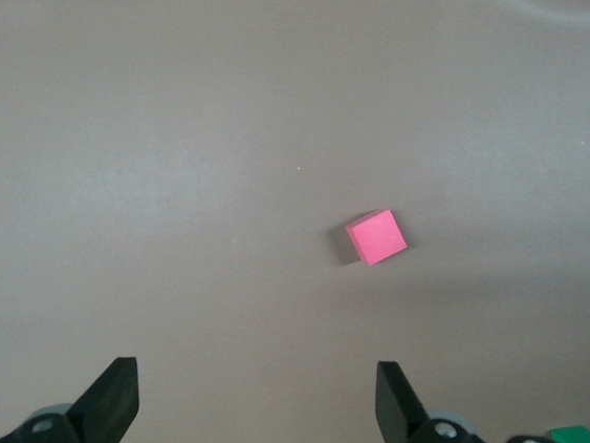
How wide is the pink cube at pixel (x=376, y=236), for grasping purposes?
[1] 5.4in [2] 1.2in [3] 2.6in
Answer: 3
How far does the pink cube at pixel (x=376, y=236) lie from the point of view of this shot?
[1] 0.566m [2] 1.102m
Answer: 1
